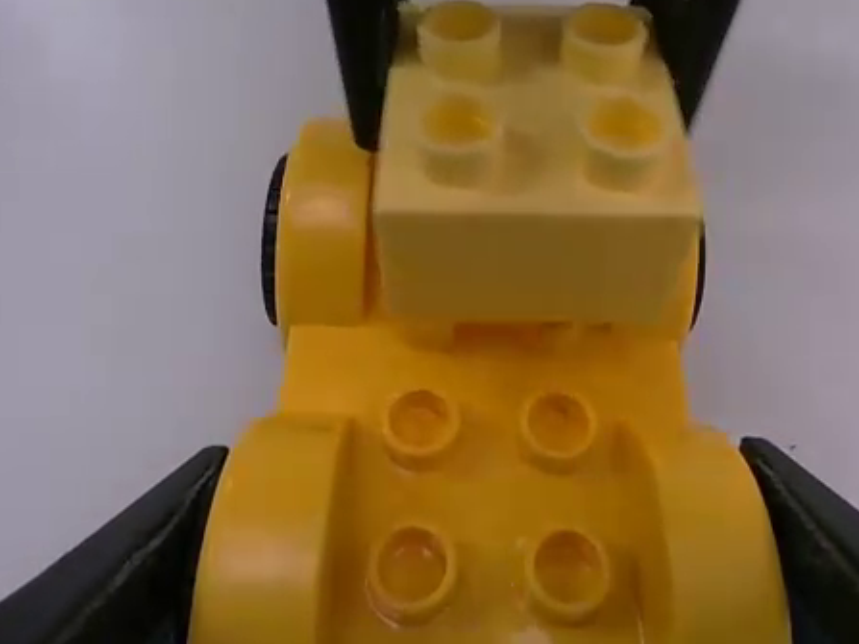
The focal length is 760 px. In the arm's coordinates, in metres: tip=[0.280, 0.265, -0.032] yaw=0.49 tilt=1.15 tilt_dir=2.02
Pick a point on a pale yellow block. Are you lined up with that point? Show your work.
Pale yellow block: pixel (539, 231)
Where the gripper would land, going straight down: (488, 487)
Offset right in the image ≈ 0.003 m
Offset up in the image ≈ 0.013 m
Image right, in the arm's axes = (cos(yaw), sin(yaw)) = (cos(0.49), sin(0.49)) = (0.882, 0.471)
Image up, in the arm's axes = (-sin(yaw), cos(yaw)) = (-0.471, 0.882)
Move = offset right × image right + offset up × image up = 0.003 × (0.882, 0.471) + 0.013 × (-0.471, 0.882) = (-0.003, 0.013) m
New position = tip + move = (0.280, 0.265) + (-0.003, 0.013) = (0.277, 0.278) m
Length of the move = √((-0.003)² + 0.013²) = 0.013 m
Lined up (within 0.02 m)? 0.013 < 0.02, so yes
